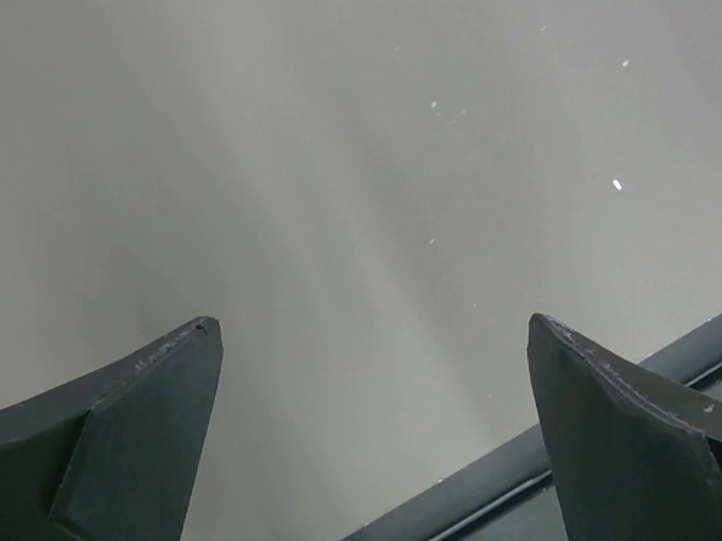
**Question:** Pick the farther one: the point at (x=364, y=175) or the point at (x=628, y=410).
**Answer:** the point at (x=364, y=175)

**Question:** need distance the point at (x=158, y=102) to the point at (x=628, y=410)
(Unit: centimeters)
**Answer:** 34.1 cm

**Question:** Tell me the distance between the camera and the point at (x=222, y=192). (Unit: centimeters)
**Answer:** 35.7 cm

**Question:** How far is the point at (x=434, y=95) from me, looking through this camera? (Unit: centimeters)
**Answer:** 37.9 cm

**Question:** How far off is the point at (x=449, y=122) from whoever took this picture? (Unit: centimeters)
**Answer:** 38.0 cm

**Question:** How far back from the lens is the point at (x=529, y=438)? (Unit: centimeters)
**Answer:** 38.1 cm

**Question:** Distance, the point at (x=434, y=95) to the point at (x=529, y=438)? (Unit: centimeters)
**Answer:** 24.3 cm

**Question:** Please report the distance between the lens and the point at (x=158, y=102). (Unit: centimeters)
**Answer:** 35.4 cm

